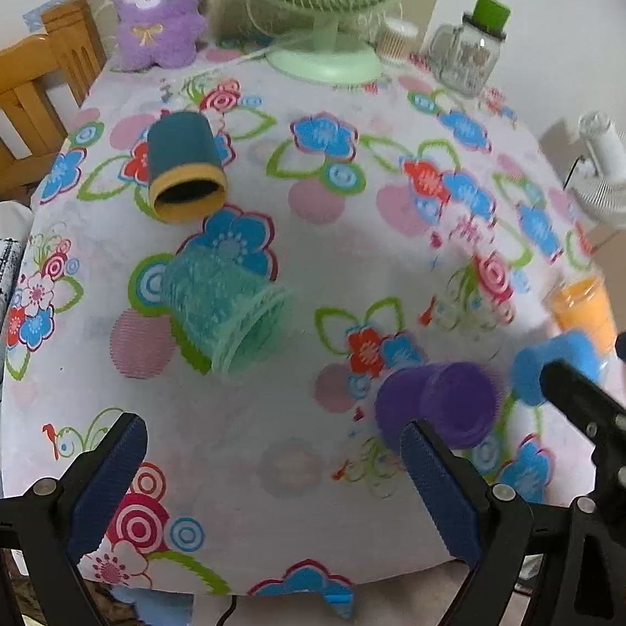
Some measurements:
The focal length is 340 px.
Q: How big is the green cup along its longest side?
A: Roughly 0.094 m
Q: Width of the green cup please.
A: Roughly 0.061 m
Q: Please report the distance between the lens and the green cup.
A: Roughly 0.195 m
